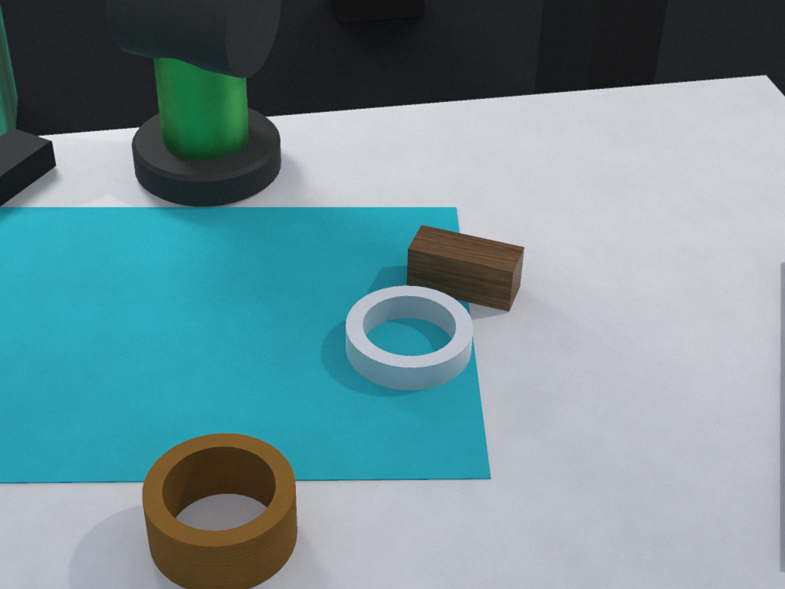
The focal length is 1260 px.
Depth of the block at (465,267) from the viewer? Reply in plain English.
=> The block at (465,267) appears at a camera distance of 1062 mm.
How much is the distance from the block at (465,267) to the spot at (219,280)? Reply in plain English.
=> The vector from the block at (465,267) to the spot at (219,280) has a length of 216 mm.
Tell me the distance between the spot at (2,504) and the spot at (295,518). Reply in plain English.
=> The spot at (2,504) and the spot at (295,518) are 214 mm apart.
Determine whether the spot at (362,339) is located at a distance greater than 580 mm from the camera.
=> yes
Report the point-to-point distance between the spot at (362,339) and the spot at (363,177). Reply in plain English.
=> Taking depth into account, the spot at (362,339) and the spot at (363,177) are 274 mm apart.
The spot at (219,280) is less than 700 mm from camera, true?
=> no
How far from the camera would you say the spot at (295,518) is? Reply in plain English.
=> The spot at (295,518) has a depth from the camera of 858 mm.
